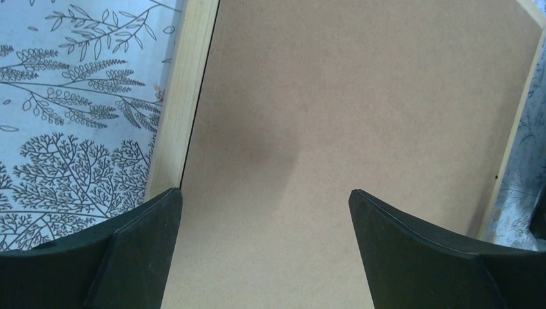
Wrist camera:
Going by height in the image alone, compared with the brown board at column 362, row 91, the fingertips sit lower.
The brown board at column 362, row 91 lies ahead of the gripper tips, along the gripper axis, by 10 cm.
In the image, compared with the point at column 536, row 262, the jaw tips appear higher.
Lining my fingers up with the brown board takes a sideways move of 7 cm right.
